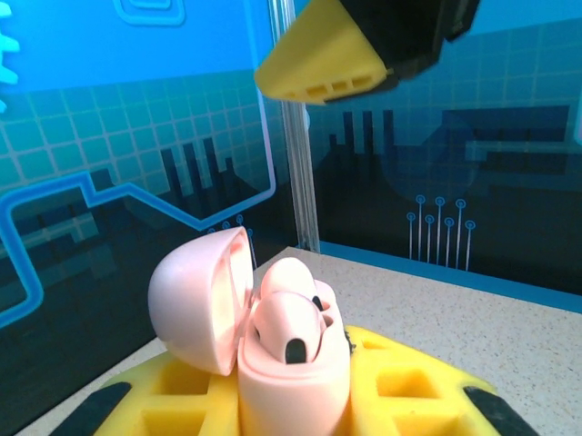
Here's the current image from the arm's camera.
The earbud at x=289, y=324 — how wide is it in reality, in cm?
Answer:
1.2 cm
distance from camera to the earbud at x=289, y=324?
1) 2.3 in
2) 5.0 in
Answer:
1
